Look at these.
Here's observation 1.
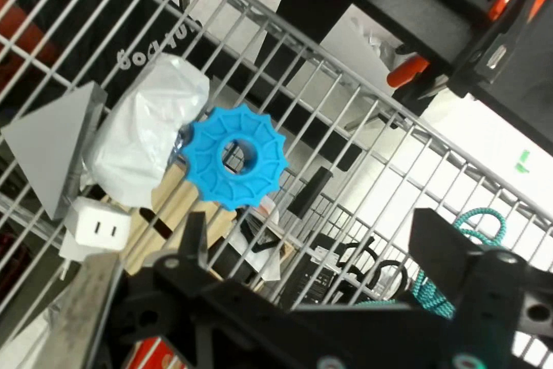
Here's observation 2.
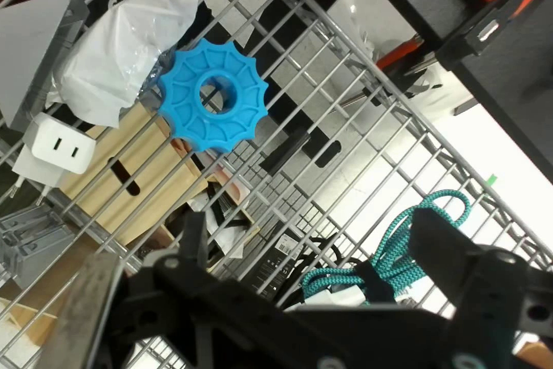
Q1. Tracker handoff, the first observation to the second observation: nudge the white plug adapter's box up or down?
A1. Up.

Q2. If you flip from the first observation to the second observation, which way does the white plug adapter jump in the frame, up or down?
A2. Up.

